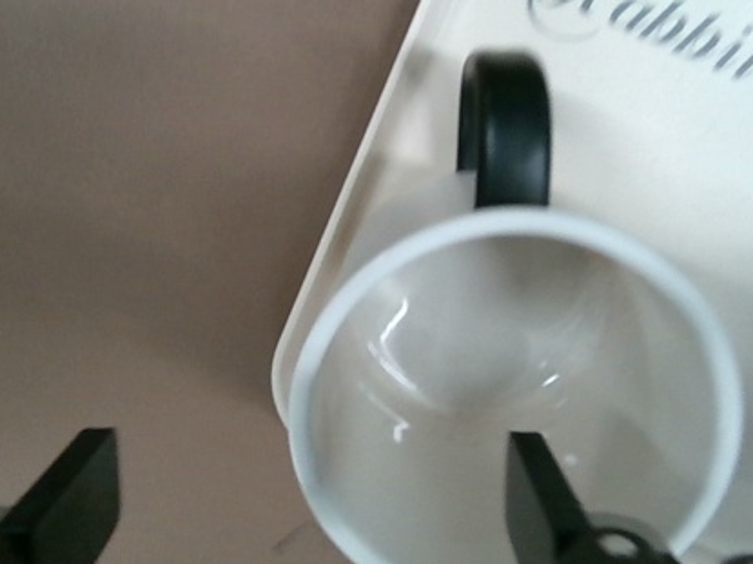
Q: Suppose someone insists the black handle at [505, 113] is not farther from the camera than the cup at [488, 312]. Are they right or wrong? Format: JSON
A: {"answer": "right"}
Q: If the black handle at [505, 113] were dragged vertically to the bottom of the photo, would the bottom-left quarter contain it? Format: JSON
A: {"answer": "no"}
